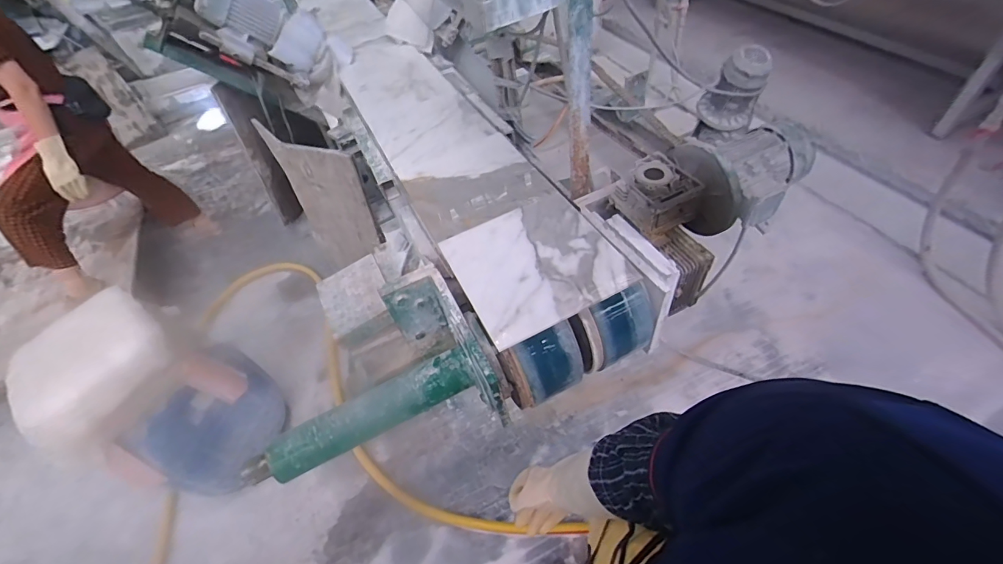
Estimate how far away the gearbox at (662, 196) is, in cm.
89.4
